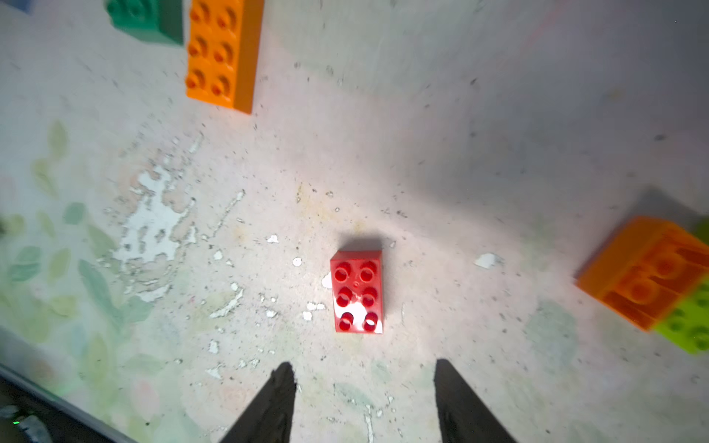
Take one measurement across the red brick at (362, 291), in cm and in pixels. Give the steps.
Real size ≈ 3.0 cm
Edges: (332, 292), (381, 291)
Size in pixels = √((381 - 332)² + (292 - 291)²) = 49 px
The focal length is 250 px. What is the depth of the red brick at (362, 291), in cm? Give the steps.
Depth = focal length · real size / size in pixels = 250 · 3.0 / 49 = 15.3 cm
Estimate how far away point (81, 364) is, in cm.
24.0
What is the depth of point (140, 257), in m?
0.203
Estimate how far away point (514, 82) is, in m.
0.137
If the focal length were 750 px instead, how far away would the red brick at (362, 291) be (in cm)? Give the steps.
Depth = focal length · real size / size in pixels = 750 · 3.0 / 49 = 45.9 cm
